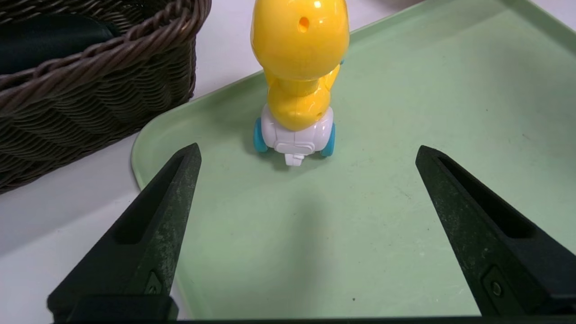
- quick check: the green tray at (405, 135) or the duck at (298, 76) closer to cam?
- It's the duck.
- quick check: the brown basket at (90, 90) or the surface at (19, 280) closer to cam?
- It's the brown basket at (90, 90).
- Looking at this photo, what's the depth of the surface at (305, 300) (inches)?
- Depth: 6.9 inches.
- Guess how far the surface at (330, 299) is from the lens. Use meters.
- 0.174 meters, roughly.
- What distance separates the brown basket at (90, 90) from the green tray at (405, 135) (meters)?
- It comes to 0.208 meters.
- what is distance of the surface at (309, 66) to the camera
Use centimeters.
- The depth is 14.0 centimeters.
